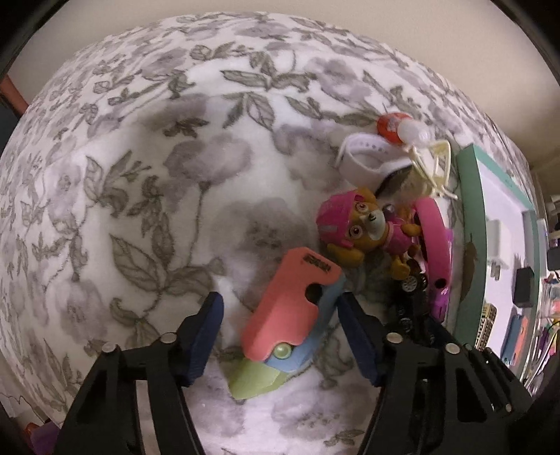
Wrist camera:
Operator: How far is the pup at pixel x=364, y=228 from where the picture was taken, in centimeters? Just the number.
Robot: 10.8
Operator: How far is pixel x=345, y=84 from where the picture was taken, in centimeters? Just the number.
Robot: 16.8
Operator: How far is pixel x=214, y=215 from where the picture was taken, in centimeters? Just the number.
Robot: 13.6
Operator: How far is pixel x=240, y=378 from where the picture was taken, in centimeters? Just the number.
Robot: 10.6
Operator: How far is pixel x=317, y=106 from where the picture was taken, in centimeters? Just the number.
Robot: 15.9
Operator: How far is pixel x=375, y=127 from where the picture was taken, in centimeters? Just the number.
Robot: 16.2
